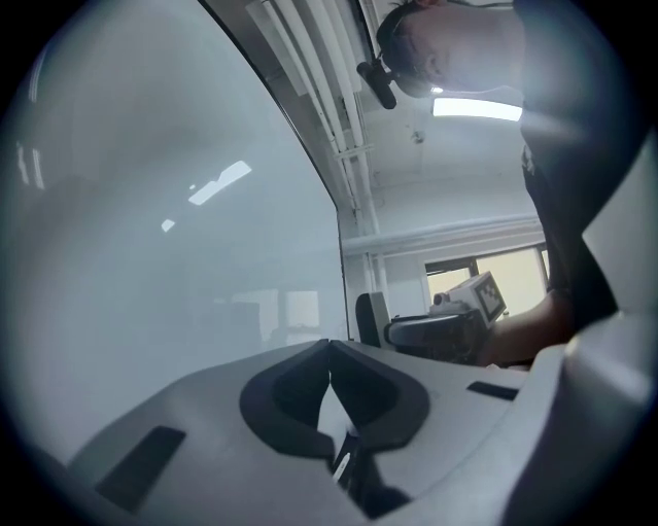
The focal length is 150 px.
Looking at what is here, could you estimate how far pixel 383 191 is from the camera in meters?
2.352

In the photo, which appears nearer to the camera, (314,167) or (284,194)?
(284,194)

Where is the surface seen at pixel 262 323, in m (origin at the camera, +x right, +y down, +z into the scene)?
(-0.082, 0.075, 0.175)

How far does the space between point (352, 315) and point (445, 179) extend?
2760 millimetres

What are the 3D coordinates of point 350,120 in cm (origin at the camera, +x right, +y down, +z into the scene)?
(18.9, -125.2, 107.7)

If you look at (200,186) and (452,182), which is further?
(452,182)

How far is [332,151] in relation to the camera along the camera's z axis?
5.998 ft

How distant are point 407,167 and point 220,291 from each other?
295.8 cm

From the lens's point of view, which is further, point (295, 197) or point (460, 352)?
point (295, 197)

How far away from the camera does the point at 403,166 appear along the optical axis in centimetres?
216.6

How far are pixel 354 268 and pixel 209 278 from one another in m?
2.305

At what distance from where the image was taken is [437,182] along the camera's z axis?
2136mm

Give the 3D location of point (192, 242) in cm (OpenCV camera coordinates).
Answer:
(-11.6, -1.8, 10.6)

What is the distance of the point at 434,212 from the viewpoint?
2.043 metres

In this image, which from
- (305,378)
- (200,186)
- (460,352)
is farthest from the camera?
(460,352)

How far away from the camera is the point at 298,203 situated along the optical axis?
316 millimetres

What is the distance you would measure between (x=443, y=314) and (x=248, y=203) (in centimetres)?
31.7

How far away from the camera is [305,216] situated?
344mm

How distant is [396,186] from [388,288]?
65.83 inches

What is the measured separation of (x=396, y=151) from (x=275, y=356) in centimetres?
273.6

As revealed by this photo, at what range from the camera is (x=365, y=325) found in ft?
0.581

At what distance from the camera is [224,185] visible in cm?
14.2

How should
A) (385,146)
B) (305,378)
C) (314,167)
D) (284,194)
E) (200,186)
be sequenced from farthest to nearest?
1. (385,146)
2. (314,167)
3. (284,194)
4. (200,186)
5. (305,378)
